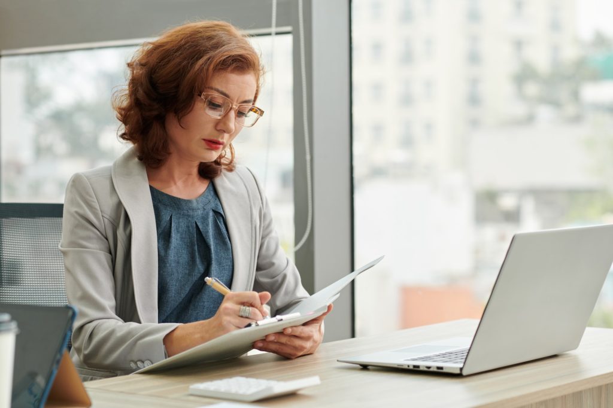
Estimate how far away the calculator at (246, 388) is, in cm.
233.5
